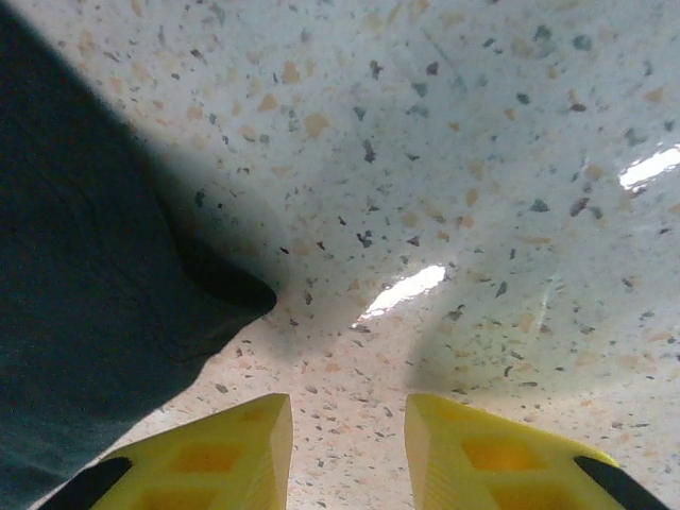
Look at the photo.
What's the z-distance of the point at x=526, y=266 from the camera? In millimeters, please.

74 millimeters.

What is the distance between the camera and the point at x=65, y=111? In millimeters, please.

77 millimeters.

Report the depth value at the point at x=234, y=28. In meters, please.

0.065 meters.

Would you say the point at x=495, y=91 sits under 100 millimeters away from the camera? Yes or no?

Yes.

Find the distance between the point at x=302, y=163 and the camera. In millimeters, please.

74 millimeters.

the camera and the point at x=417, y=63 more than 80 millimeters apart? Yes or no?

No.

